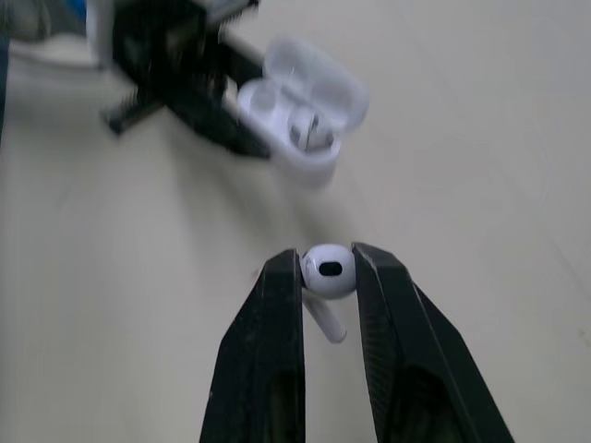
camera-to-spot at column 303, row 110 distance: 0.148 meters.
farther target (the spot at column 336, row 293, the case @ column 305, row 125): The case @ column 305, row 125.
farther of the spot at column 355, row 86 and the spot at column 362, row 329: The spot at column 355, row 86.
